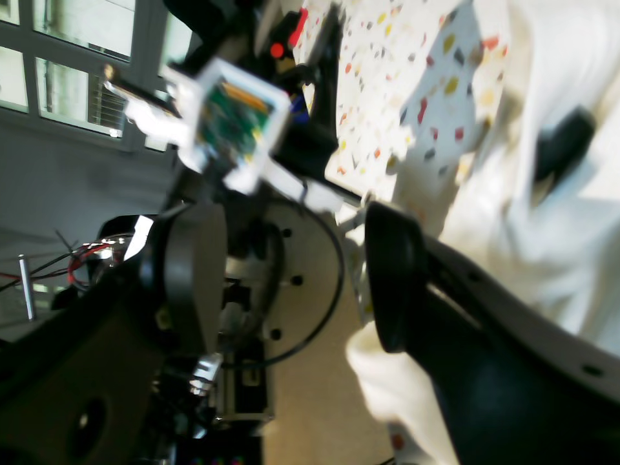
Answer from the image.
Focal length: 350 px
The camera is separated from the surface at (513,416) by 6 cm.
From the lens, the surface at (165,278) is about 8 cm away.
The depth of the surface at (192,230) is 8 cm.
